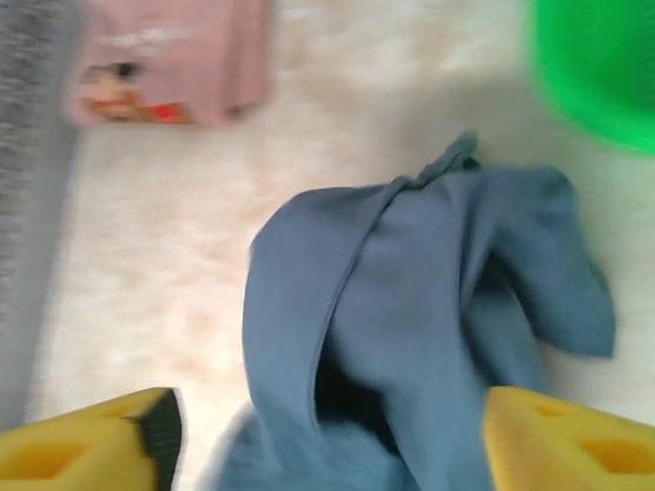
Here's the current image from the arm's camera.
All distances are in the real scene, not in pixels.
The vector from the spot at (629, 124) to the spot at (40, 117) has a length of 0.692 m.
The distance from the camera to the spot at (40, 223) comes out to 0.644 m.
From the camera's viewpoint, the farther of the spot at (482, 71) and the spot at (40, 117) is the spot at (40, 117).
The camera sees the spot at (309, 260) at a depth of 0.214 m.
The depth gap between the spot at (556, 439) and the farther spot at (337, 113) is 0.319 m.
